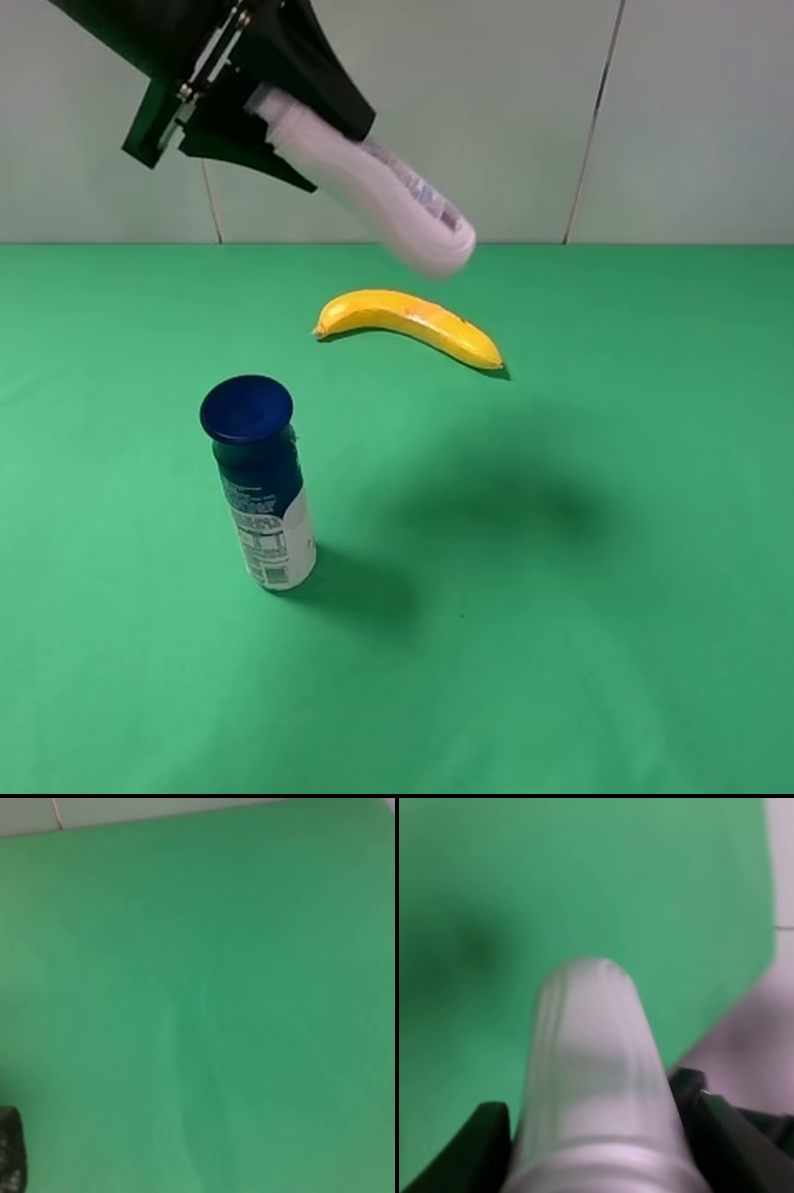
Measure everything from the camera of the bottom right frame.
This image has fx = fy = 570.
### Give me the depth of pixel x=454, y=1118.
41.9 centimetres

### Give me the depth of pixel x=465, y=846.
40.4 centimetres

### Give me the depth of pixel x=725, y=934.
69.7 centimetres

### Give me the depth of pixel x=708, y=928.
66.7 centimetres

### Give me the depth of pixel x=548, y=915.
47.2 centimetres

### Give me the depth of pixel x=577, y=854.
49.0 centimetres

